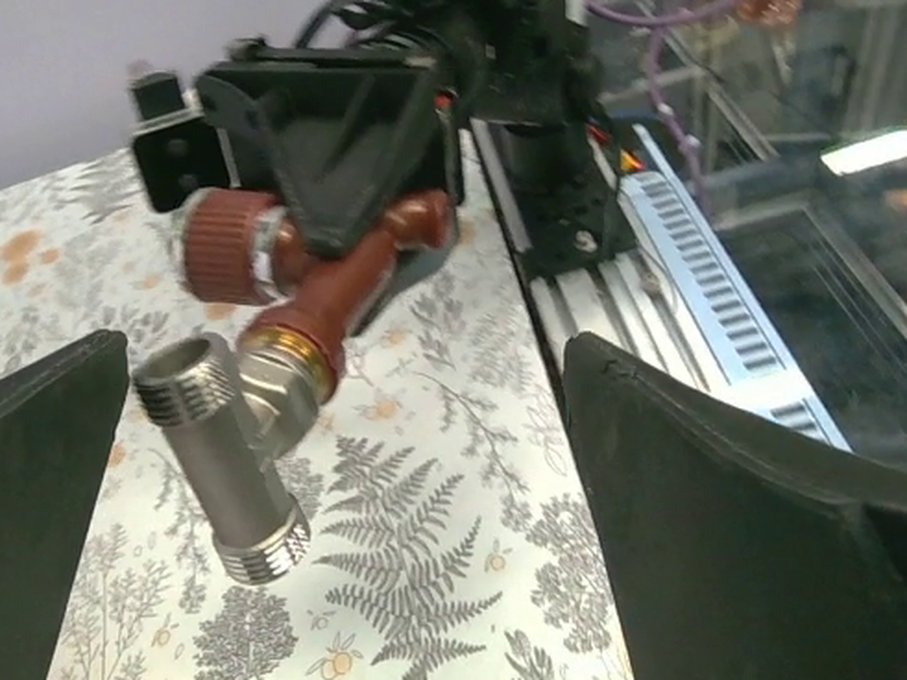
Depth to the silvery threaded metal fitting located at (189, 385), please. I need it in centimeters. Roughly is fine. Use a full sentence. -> Measured from the camera, the silvery threaded metal fitting located at (189, 385) is 13 centimeters away.
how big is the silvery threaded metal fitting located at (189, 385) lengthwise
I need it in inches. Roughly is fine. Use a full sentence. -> Based on the photo, the length of the silvery threaded metal fitting located at (189, 385) is estimated at 2 inches.
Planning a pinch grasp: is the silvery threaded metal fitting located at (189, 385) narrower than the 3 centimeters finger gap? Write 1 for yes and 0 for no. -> 1
